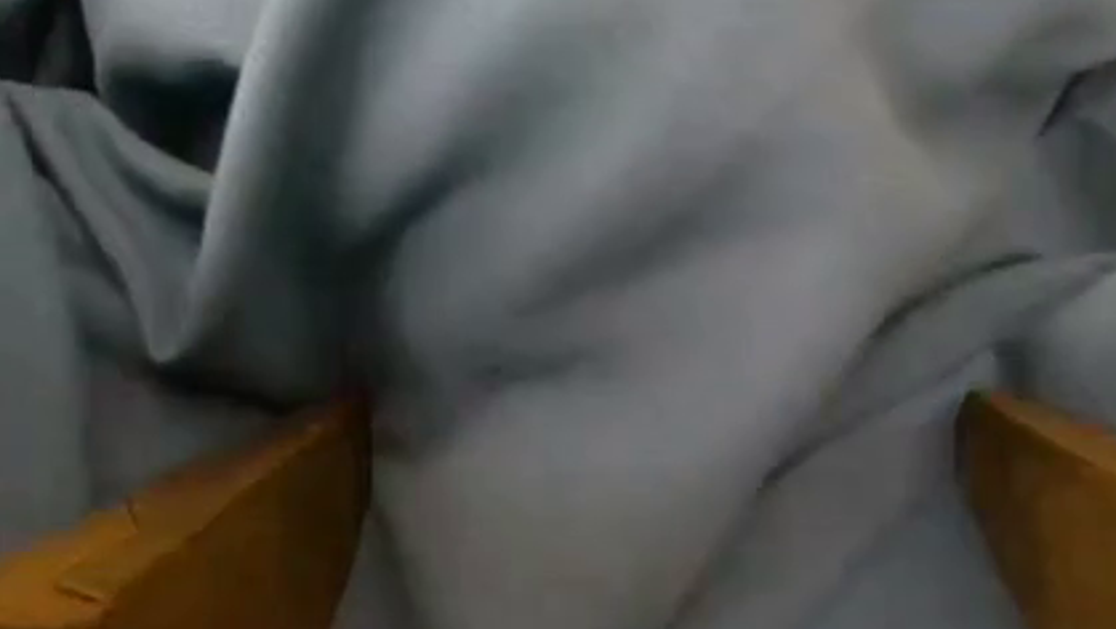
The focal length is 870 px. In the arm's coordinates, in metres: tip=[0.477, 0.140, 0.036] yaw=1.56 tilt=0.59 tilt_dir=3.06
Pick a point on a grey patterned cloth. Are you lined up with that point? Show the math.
Grey patterned cloth: pixel (677, 121)
Going straight down, the gripper lands at: (673, 422)
Error right in the picture: about -0.004 m
Error up in the picture: about 0.026 m
Picture right, in the arm's axes = (cos(yaw), sin(yaw)) = (cos(1.56), sin(1.56)) = (0.011, 1.000)
Picture up, in the arm's axes = (-sin(yaw), cos(yaw)) = (-1.000, 0.011)
Move = error right * picture right + error up * picture up = -0.004 * (0.011, 1.000) + 0.026 * (-1.000, 0.011) = (-0.026, -0.004) m
Goal = tip + move = (0.477, 0.140) + (-0.026, -0.004) = (0.451, 0.136) m
Length of the move = sqrt((-0.026)^2 + (-0.004)^2) = 0.026 m
Lined up (within 0.02 m)? 0.026 >= 0.02, so no
